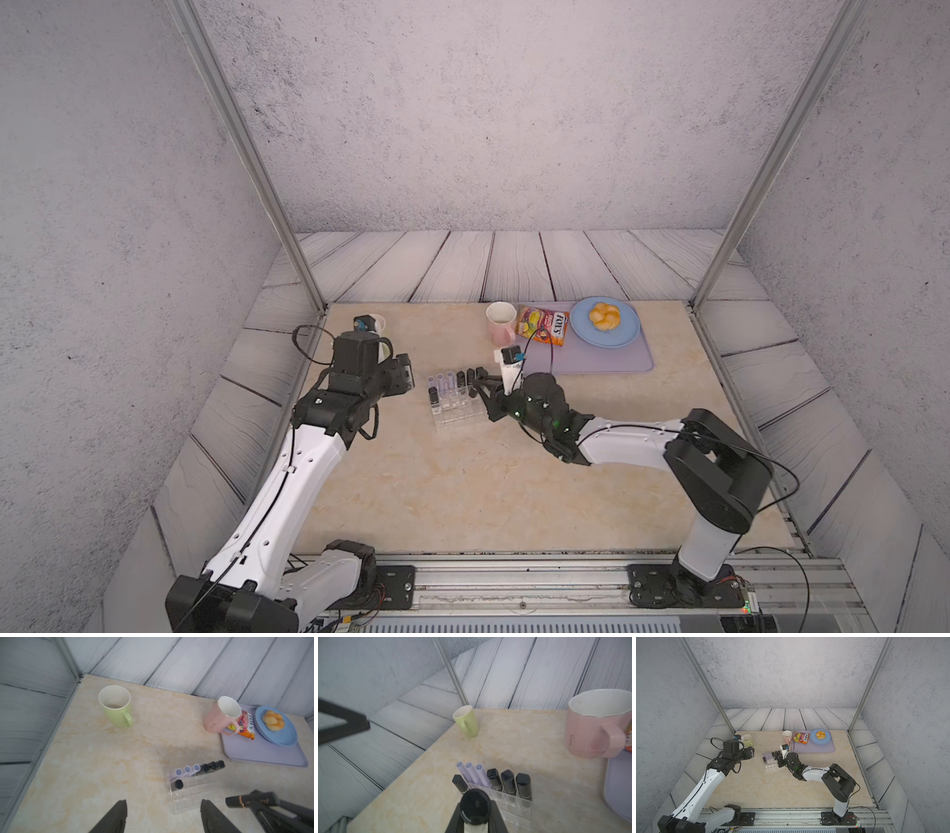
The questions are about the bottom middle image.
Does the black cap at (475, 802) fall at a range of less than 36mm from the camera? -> No
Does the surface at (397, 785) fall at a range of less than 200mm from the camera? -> No
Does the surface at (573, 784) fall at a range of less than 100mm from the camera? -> No
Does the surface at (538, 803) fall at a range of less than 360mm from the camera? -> Yes
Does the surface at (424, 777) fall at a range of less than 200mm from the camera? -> No
